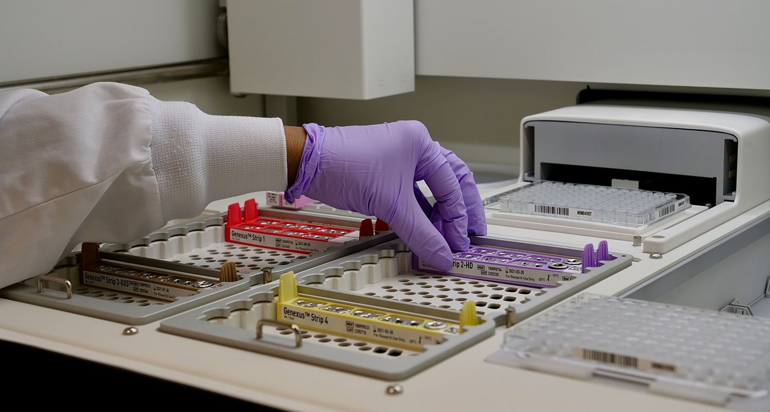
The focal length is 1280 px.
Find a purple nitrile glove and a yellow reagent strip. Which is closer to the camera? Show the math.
Purple nitrile glove: at (392, 184), depth ≈ 79.1 cm
Yellow reagent strip: at (366, 322), depth ≈ 67.1 cm
Comparison: 67.1 < 79.1
Answer: yellow reagent strip
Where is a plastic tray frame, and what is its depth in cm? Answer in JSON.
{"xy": [323, 351], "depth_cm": 62.0}
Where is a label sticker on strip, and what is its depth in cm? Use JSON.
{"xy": [356, 328], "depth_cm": 67.6}
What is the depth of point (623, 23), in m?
0.963
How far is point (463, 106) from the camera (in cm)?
114.4
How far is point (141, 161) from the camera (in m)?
0.721
